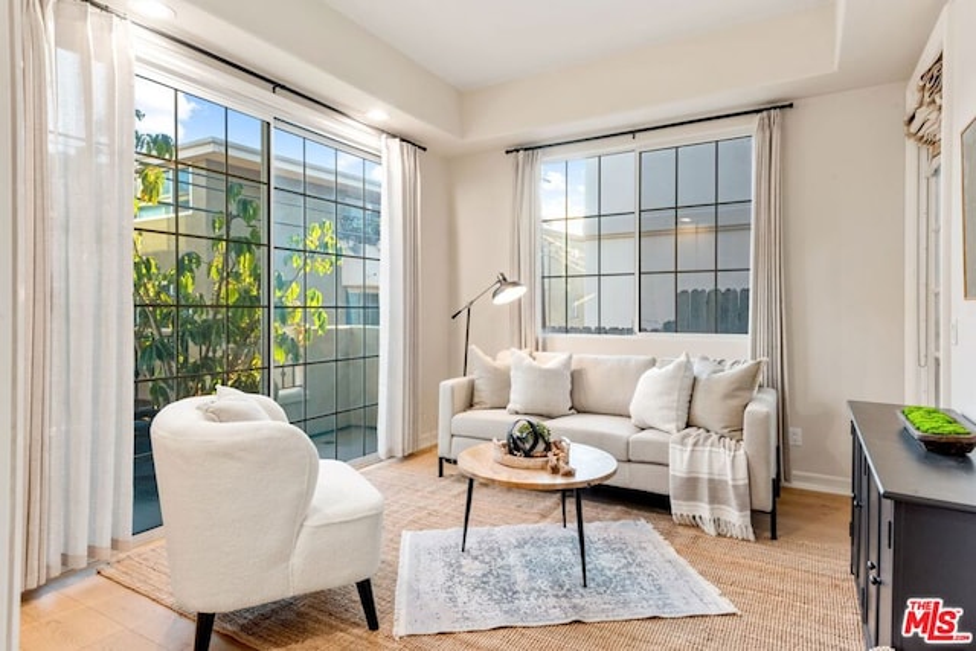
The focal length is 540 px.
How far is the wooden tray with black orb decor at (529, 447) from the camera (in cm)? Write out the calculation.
Edges: (493, 440), (570, 452)
Actual span ≈ 36.1 cm
Apparent span = √((570 - 493)² + (452 - 440)²) = 78 px
Depth = focal length × actual span / apparent span = 540 × 36.1 / 78 = 249.9 cm
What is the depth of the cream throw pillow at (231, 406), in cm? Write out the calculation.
Edges: (200, 408), (264, 408)
Actual span ≈ 24.6 cm
Apparent span = 264 - 200 = 64 px
Depth = focal length × actual span / apparent span = 540 × 24.6 / 64 = 207.6 cm
